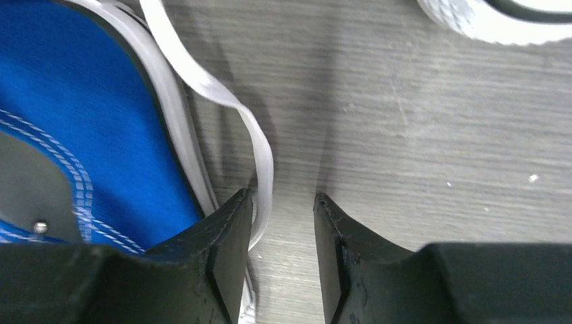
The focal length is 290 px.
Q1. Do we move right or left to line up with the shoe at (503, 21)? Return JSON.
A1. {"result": "right"}

